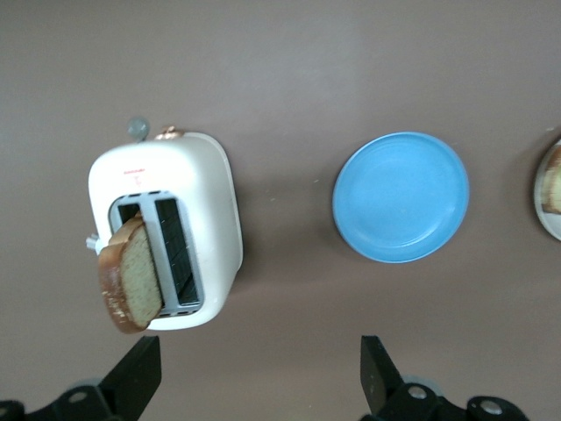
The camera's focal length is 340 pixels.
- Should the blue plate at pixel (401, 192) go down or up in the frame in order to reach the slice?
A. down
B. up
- A. down
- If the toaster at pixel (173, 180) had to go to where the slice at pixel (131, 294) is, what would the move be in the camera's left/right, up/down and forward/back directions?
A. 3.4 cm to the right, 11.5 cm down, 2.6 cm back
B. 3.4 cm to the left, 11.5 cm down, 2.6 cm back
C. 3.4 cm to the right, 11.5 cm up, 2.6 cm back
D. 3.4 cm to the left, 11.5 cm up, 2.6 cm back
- B. 3.4 cm to the left, 11.5 cm down, 2.6 cm back
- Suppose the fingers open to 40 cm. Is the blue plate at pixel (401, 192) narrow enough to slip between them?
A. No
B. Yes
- B. Yes
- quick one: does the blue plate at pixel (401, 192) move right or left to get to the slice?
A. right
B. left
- B. left
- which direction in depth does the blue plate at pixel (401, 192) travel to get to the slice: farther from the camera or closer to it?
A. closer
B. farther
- A. closer
